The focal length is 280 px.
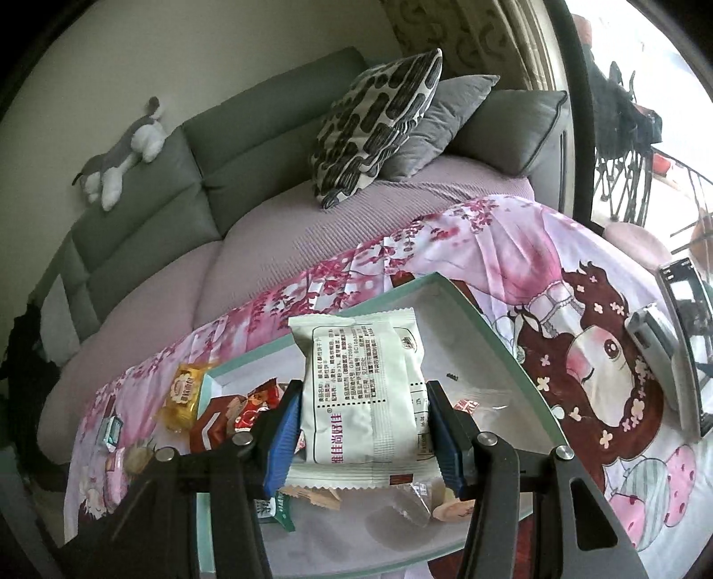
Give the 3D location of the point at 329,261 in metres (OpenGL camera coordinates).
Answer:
(-0.049, 0.080, -0.409)

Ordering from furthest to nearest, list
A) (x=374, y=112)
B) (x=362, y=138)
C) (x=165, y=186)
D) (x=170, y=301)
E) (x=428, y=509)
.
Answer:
(x=165, y=186) → (x=170, y=301) → (x=362, y=138) → (x=374, y=112) → (x=428, y=509)

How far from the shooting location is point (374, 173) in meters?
0.520

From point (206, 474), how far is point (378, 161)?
56.6cm

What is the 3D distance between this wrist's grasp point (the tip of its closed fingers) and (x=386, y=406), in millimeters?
34

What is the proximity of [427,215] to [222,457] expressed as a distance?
435 millimetres

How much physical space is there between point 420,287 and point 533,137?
1.598ft

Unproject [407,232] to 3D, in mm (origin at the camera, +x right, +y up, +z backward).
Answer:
(71, 124, -399)

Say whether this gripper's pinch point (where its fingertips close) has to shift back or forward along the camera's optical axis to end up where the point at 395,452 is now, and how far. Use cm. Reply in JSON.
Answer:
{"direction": "back", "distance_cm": 4.0}

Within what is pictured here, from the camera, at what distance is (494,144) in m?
0.468

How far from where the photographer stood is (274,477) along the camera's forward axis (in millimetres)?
67

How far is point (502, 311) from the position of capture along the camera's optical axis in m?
0.247

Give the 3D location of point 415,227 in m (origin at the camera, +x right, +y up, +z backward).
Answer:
(0.083, 0.133, -0.402)

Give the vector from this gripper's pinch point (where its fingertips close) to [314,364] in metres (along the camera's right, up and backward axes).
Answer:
(-0.020, 0.016, 0.021)

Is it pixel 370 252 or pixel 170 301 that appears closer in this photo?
pixel 370 252

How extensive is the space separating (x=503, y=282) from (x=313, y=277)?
254 millimetres

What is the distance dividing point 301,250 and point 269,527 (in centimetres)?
41.7

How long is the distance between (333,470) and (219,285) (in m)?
0.513

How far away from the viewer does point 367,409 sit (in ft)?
0.315

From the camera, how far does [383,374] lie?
105 mm

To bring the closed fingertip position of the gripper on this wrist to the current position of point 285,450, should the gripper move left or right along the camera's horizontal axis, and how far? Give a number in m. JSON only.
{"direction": "left", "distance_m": 0.026}

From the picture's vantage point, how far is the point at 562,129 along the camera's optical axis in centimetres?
39.2

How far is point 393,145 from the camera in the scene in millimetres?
473

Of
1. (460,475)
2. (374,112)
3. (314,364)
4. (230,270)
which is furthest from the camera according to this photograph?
(230,270)

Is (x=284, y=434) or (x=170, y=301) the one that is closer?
(x=284, y=434)

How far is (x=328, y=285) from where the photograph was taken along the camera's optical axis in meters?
0.367
